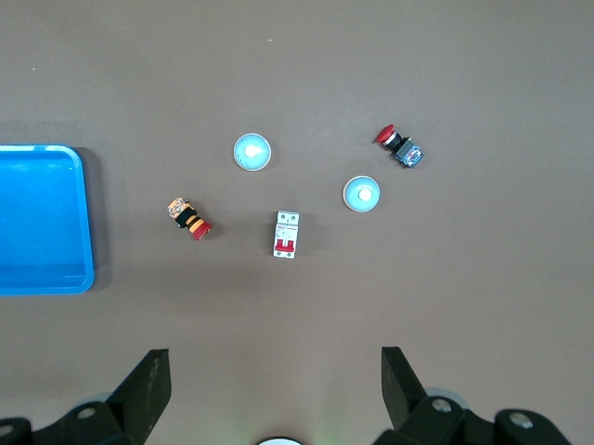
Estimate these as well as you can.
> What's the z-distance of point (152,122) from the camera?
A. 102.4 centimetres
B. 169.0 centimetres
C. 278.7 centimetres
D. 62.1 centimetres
D.
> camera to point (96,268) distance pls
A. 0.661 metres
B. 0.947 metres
A.
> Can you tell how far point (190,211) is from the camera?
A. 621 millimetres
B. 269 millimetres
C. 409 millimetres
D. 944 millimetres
A.
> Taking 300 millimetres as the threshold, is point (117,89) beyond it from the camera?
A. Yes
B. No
A.
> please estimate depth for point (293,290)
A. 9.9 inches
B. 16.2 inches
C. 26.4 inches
C.
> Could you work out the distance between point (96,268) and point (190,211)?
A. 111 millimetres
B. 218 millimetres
B.
